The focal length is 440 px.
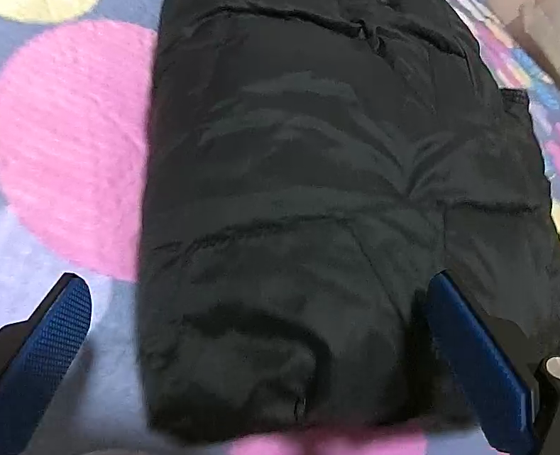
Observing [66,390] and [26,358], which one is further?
[66,390]

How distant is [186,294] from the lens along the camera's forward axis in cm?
12.5

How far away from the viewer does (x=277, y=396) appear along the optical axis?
0.114 meters

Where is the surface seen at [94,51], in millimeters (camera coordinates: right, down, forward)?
(-106, -98, 217)

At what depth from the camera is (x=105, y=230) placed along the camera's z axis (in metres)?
0.176

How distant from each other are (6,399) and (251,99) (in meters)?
0.118

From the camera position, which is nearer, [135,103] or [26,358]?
[26,358]

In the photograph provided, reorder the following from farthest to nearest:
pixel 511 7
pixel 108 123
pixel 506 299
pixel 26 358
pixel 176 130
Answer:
pixel 511 7
pixel 108 123
pixel 176 130
pixel 506 299
pixel 26 358

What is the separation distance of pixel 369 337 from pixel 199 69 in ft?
0.378

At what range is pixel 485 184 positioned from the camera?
6.02 inches

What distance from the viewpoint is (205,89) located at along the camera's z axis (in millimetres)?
151

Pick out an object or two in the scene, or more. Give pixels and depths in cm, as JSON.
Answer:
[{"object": "black puffer jacket", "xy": [316, 140], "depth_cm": 13.8}]

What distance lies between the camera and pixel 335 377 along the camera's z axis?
107 millimetres

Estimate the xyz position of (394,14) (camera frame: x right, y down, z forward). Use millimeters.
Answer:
(60, -107, 199)

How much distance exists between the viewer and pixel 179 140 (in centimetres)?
14.7

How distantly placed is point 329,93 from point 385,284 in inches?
2.85

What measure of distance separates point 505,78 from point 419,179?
0.677 meters

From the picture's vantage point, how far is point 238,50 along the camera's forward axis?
0.520 feet
